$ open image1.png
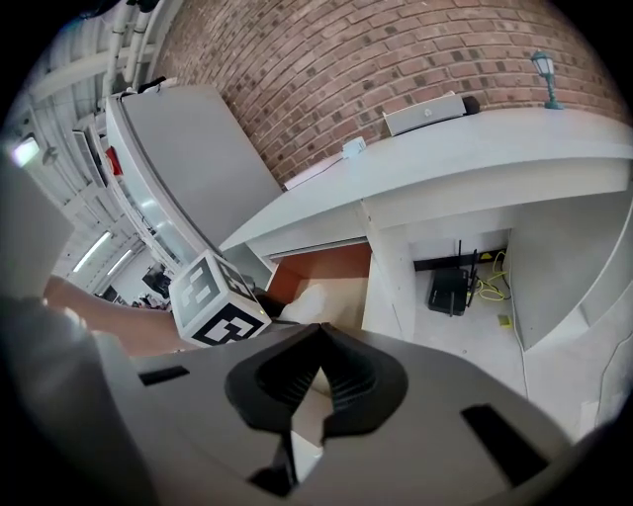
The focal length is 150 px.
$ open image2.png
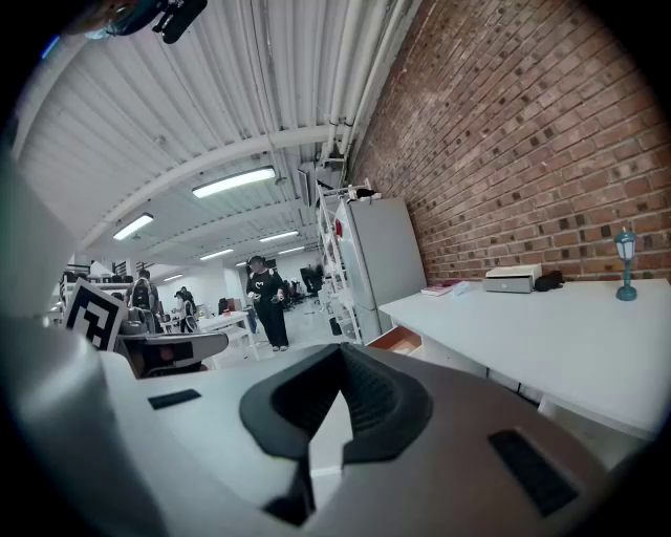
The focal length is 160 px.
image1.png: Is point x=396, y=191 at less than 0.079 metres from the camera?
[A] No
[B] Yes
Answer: A
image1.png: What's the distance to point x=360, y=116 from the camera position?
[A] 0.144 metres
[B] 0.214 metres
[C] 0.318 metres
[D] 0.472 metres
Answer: D
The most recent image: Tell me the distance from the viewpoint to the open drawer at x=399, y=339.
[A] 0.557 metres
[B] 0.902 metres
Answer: B
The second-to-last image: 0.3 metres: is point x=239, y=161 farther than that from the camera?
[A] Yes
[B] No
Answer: A
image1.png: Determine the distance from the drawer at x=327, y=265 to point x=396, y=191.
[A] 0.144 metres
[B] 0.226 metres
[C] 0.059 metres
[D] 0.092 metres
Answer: B
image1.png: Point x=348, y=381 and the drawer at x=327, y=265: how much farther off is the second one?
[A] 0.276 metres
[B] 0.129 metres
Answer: A
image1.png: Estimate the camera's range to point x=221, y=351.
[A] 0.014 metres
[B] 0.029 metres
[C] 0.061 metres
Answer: C
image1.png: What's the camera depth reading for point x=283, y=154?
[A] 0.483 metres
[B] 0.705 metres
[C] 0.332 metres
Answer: B
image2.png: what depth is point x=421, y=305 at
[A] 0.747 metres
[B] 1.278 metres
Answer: A
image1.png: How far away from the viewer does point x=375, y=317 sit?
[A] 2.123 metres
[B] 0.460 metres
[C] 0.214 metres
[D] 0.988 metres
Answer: C
